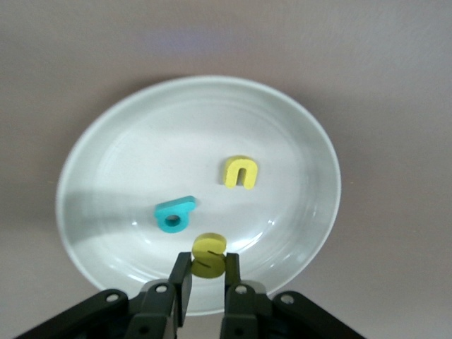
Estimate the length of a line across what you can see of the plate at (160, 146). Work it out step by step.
Physical size ≈ 18.8 cm
Opposite edges: (57, 189), (340, 181)
Size in pixels = √((340 − 57)² + (189 − 181)²) = 283 px
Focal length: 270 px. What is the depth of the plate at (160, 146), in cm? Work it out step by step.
Depth = focal length × physical size ÷ size in pixels = 270 × 18.8 ÷ 283 = 17.9 cm
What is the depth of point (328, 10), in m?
0.174
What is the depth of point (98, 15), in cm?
15.3
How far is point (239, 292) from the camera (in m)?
0.116
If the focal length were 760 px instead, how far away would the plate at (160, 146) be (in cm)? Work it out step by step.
Depth = focal length × physical size ÷ size in pixels = 760 × 18.8 ÷ 283 = 50.5 cm
